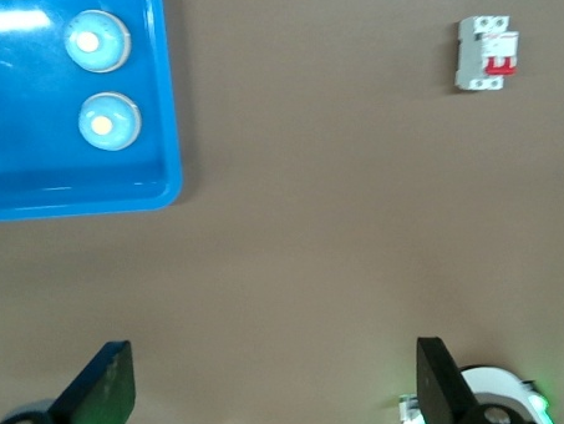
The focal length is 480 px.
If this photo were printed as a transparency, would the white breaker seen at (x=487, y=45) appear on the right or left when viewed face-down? left
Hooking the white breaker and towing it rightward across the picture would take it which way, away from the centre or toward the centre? away from the centre
